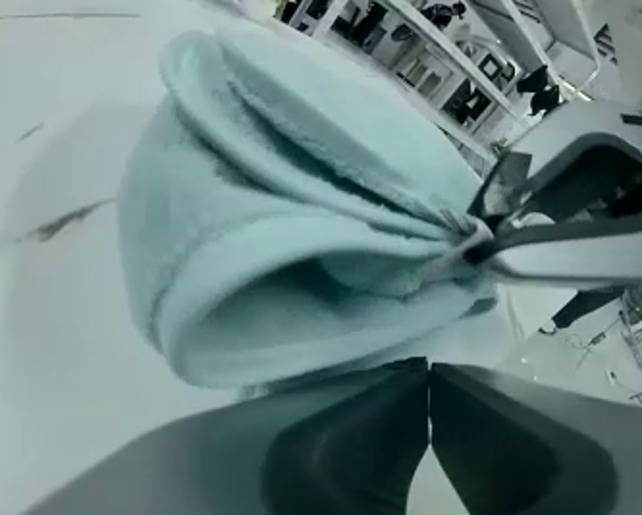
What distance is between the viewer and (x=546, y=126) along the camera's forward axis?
92 millimetres

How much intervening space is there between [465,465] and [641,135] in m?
0.164

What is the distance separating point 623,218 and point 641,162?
0.111ft

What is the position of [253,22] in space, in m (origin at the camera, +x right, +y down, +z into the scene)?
(-0.140, -0.375, 0.414)

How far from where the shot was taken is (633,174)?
7.9 centimetres

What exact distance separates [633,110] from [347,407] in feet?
0.600

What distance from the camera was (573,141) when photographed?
0.281ft

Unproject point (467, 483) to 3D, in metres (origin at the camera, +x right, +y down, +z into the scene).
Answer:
(0.041, 0.076, 0.076)

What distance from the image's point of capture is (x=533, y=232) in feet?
0.280

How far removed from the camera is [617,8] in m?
1.206

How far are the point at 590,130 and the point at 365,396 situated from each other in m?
0.143

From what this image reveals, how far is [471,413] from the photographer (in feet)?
0.247

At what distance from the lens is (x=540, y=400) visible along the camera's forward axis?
58 mm

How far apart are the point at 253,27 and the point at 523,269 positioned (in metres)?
0.506

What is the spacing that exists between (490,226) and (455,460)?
3.43 inches

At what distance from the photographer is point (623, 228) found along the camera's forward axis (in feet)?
0.238

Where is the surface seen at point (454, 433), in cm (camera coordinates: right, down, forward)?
(4.1, 6.3, 8.7)

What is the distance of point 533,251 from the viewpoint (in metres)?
0.084
